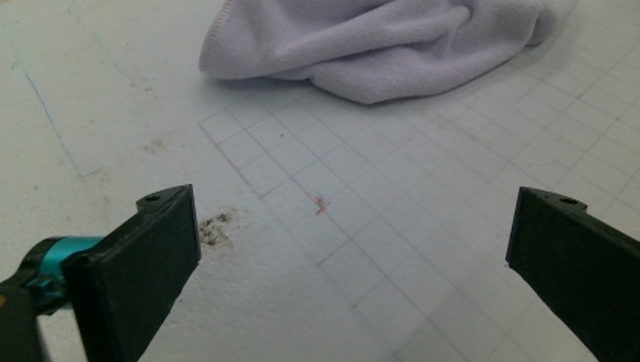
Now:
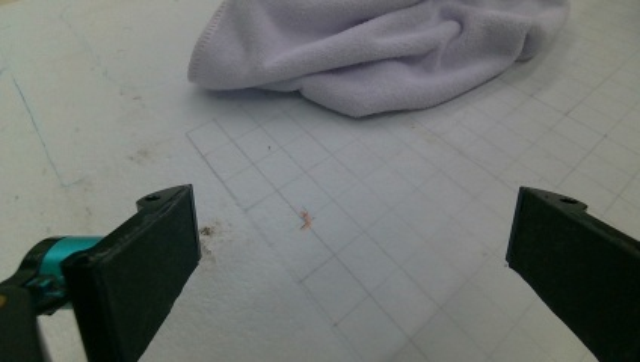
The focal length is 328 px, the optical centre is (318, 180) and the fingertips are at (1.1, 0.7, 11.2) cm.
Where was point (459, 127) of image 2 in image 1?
[470, 112]
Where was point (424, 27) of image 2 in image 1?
[434, 13]
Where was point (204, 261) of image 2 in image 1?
[222, 247]
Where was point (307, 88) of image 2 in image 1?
[317, 76]
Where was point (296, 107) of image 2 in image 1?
[307, 96]
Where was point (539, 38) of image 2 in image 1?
[550, 22]
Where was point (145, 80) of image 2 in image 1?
[156, 72]
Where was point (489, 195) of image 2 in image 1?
[502, 178]
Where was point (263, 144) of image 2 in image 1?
[275, 132]
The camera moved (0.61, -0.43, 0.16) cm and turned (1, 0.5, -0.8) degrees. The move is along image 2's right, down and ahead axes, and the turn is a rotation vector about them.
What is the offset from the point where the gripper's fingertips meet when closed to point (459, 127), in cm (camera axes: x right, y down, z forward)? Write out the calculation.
Match in image 1: (470, 112)
Lens distortion: small
With the camera's turn undone = (470, 112) rotated by (-1, -0.5, 0.8) degrees = (467, 120)
Parallax in x = 467 - 459 = 8 px, too small to triangulate
Depth: about 20.3 cm
Right of the camera = (x - centre x) * depth / focal length = (459 - 318) * 20.3 / 328 = 8.7 cm
Down from the camera = (y - centre y) * depth / focal length = (127 - 180) * 20.3 / 328 = -3.3 cm
From the fingertips = (right, down, depth) - fingertips = (8.7, -3.3, 20.3) - (1.1, 0.7, 11.2) = (7.6, -4.0, 9.1) cm
Is that point where the fingertips would close? no
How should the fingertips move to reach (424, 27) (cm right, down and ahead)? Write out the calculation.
Match in image 1: (434, 13)
Lens distortion: small
With the camera's turn undone = (434, 13) rotated by (-1, -0.5, 0.8) degrees = (432, 22)
Parallax in x = 432 - 424 = 8 px, too small to triangulate
Depth: about 22.4 cm
Right of the camera = (x - centre x) * depth / focal length = (424 - 318) * 22.4 / 328 = 7.2 cm
Down from the camera = (y - centre y) * depth / focal length = (27 - 180) * 22.4 / 328 = -10.4 cm
From the fingertips = (right, down, depth) - fingertips = (7.2, -10.4, 22.4) - (1.1, 0.7, 11.2) = (6.1, -11.1, 11.2) cm
Is that point where the fingertips would close? no
